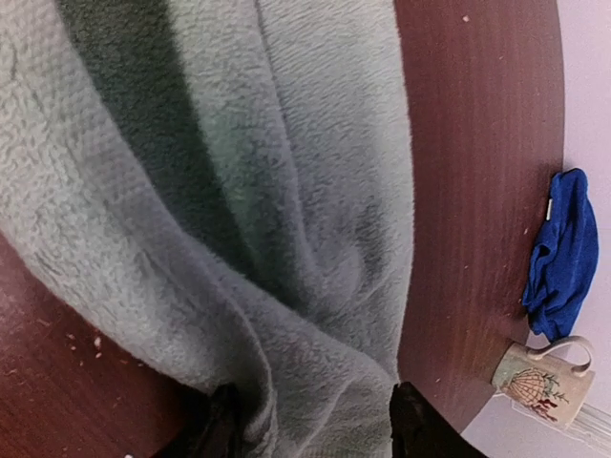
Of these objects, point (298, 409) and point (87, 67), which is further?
point (298, 409)

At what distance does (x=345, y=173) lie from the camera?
0.353ft

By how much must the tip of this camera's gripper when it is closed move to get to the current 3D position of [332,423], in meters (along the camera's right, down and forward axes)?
(0.009, 0.035, 0.038)

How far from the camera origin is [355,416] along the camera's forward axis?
0.13 meters

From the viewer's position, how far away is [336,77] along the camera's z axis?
0.10 m

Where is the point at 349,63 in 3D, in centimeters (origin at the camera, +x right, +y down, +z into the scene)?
(1.3, -5.4, 9.6)

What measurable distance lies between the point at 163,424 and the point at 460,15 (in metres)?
0.24

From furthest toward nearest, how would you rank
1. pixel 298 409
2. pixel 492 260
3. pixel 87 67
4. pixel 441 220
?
1. pixel 492 260
2. pixel 441 220
3. pixel 298 409
4. pixel 87 67

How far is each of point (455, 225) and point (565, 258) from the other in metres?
0.26

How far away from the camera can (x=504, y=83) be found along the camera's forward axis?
0.18m

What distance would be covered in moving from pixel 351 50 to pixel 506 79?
0.537ft

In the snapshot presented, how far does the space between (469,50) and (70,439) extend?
0.868ft

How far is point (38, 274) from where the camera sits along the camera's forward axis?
0.206 ft

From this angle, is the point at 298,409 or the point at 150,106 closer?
the point at 150,106

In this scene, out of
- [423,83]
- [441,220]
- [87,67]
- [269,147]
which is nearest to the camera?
[87,67]

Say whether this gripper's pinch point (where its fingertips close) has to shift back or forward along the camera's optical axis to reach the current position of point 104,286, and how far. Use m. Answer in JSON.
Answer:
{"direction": "back", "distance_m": 0.022}

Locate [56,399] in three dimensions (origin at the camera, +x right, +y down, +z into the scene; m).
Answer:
(-0.085, 0.057, 0.074)

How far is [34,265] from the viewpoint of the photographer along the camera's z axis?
6.1cm

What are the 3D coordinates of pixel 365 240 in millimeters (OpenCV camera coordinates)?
(20, 5, 120)

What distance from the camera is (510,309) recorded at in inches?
12.57

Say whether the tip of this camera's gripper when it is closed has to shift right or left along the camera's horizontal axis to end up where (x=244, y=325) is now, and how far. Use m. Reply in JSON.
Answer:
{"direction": "left", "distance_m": 0.021}

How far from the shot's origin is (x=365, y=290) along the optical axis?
125 millimetres

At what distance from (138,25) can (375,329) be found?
0.462ft

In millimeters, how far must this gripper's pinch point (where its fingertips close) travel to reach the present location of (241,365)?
26

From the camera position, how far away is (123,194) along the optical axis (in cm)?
6.9

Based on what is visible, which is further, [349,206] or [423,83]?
[423,83]
